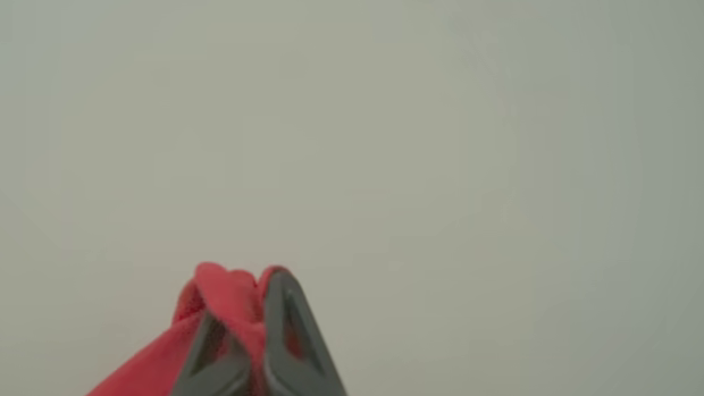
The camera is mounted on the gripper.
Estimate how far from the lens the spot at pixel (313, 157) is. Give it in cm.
Somewhere near 42.0 cm.

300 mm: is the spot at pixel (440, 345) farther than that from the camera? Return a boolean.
true

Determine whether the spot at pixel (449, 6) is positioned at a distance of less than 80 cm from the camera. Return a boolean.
true

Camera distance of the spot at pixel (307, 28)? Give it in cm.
Around 42.5 cm.

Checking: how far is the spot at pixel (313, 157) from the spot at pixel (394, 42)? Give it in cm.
Around 9.6 cm, point to point.

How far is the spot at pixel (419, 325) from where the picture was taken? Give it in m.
I'd say 0.379 m.

